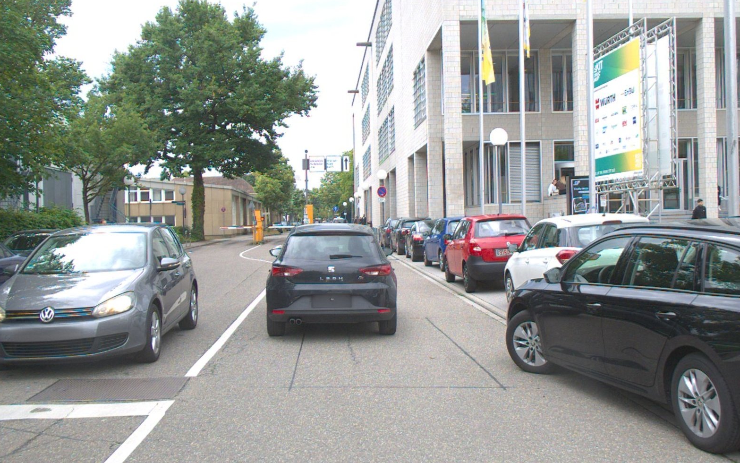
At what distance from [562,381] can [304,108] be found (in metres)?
56.5

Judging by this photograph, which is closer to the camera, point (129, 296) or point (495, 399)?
point (495, 399)

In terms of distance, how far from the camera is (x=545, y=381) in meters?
7.17

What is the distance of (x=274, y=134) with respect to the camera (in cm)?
6015

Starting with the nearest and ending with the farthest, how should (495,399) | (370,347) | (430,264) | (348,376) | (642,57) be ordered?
(495,399) < (348,376) < (370,347) < (642,57) < (430,264)

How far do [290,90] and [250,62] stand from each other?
4.62m

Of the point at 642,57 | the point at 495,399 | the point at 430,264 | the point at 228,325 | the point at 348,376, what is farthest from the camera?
the point at 430,264

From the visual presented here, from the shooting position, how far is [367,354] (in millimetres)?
8584

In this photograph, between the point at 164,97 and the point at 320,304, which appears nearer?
the point at 320,304

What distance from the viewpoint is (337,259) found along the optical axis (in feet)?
30.5

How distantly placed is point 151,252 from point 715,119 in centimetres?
2904

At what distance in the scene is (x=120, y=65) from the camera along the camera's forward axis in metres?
59.0

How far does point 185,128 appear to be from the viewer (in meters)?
55.9

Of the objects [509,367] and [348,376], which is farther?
[509,367]

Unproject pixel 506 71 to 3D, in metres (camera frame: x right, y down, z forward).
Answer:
(6.62, -7.39, 36.88)

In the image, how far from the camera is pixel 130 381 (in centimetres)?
710

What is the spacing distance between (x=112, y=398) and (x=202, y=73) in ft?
173

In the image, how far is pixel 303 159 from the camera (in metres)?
51.7

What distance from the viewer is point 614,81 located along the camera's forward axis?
18552 millimetres

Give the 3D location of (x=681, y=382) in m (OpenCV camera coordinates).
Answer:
(2.20, 1.02, 5.39)

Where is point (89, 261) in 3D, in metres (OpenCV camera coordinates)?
(-3.61, 0.36, 9.85)

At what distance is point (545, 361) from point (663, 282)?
2195 millimetres

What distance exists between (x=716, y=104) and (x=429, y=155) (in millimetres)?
14732
